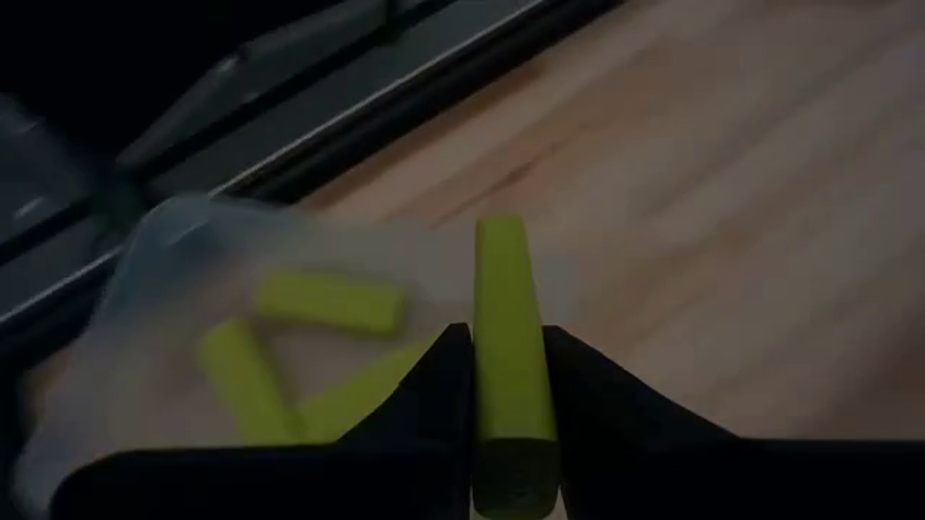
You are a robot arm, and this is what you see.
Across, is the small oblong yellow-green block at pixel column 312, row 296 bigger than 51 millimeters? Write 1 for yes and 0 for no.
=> 0
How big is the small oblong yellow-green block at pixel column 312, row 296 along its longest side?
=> 78 millimeters
